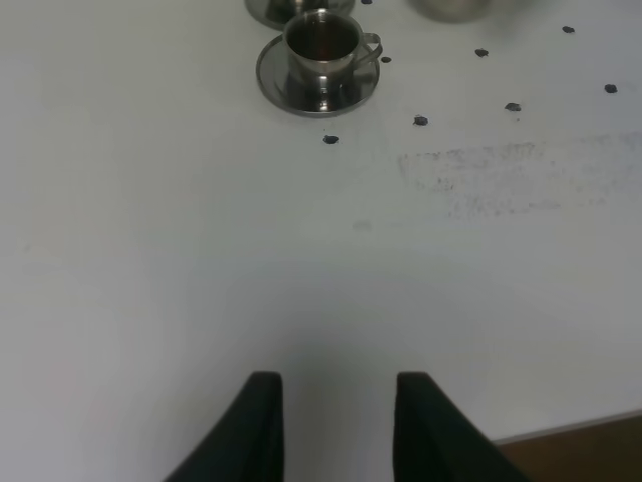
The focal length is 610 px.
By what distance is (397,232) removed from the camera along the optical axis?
439 millimetres

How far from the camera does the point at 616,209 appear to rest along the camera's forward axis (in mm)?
450

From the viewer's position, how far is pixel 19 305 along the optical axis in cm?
40.4

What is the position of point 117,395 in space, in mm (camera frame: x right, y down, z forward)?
(-124, 89, 365)

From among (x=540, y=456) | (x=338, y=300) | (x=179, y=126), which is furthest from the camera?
(x=179, y=126)

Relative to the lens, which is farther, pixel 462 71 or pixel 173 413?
pixel 462 71

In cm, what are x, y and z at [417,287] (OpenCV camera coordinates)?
(6.2, 2.9, 41.0)

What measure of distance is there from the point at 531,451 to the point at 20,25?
0.569 meters

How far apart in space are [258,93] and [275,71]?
2.4cm

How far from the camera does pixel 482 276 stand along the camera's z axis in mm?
415

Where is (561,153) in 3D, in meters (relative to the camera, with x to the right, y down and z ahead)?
(0.185, -0.072, 0.484)

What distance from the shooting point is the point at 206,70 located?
54.4 cm

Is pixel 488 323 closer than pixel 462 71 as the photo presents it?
Yes

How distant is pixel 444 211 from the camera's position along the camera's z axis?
1.484 ft

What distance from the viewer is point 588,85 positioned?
0.531 metres

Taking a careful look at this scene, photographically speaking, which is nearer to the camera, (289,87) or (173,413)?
(173,413)

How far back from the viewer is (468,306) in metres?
0.400

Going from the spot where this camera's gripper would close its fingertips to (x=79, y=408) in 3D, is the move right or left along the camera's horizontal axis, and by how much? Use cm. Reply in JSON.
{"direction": "left", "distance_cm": 14.8}

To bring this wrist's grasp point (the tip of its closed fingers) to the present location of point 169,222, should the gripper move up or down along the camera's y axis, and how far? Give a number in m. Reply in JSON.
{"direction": "up", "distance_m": 0.046}

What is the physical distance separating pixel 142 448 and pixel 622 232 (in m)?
0.349

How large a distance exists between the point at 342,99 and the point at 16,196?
0.868 ft

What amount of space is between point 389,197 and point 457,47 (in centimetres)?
19.1

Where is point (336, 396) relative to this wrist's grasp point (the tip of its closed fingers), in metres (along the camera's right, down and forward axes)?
(0.003, 0.061, 0.242)

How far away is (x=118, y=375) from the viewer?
14.67 inches

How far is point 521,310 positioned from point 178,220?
24.8cm

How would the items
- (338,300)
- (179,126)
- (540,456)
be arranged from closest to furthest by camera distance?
(540,456)
(338,300)
(179,126)

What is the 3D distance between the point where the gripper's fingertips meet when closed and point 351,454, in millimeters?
236
